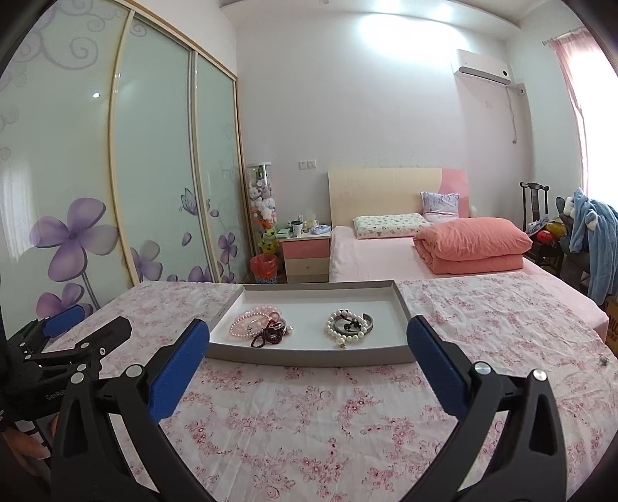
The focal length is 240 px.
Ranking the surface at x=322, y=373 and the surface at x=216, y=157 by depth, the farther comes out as the surface at x=216, y=157.
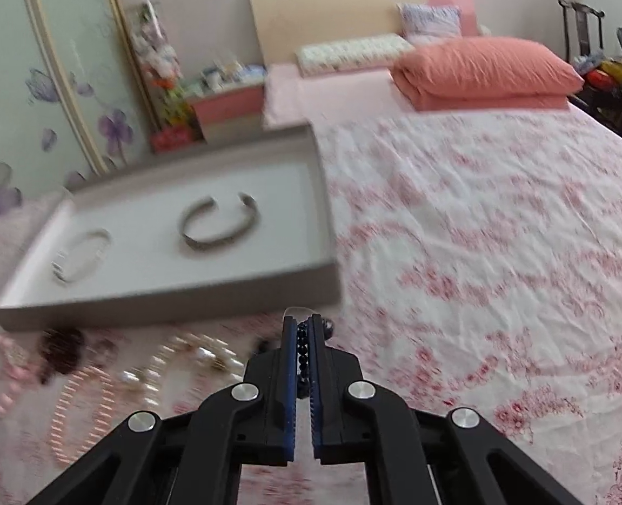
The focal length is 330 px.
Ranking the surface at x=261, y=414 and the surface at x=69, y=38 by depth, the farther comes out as the surface at x=69, y=38.
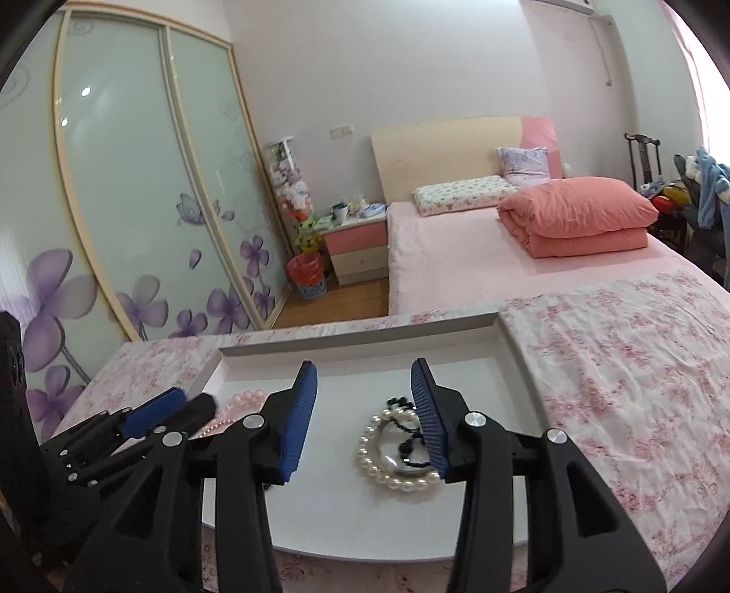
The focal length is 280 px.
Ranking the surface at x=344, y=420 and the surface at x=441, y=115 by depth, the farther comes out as the surface at x=441, y=115.
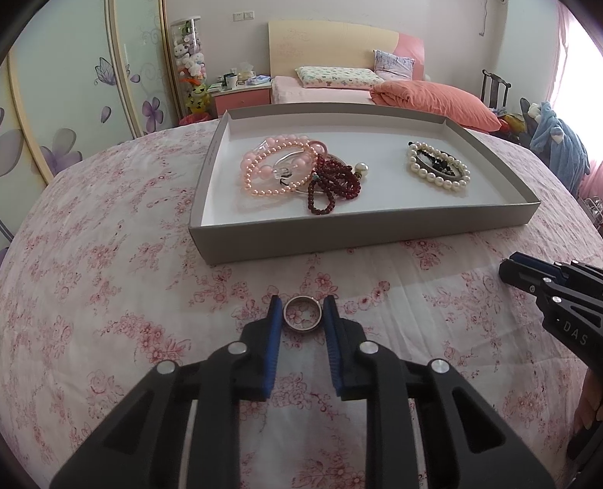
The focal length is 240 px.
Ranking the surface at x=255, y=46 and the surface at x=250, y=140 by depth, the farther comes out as the surface at x=255, y=46.
